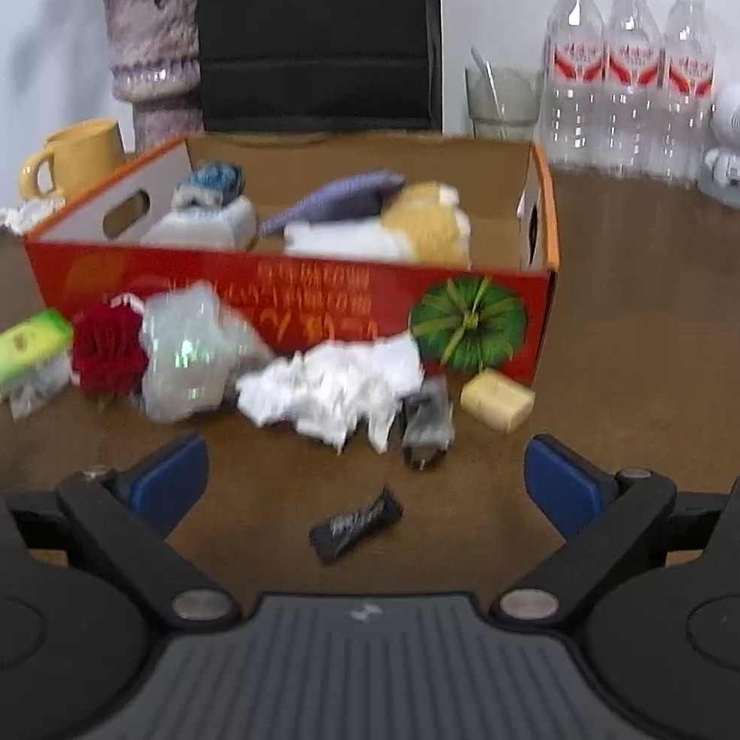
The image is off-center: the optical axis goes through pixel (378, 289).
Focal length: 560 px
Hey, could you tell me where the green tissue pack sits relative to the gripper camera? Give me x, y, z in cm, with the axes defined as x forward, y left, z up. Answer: (30.6, 21.6, -2.7)
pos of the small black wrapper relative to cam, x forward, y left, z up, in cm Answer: (21.6, 0.5, -8.9)
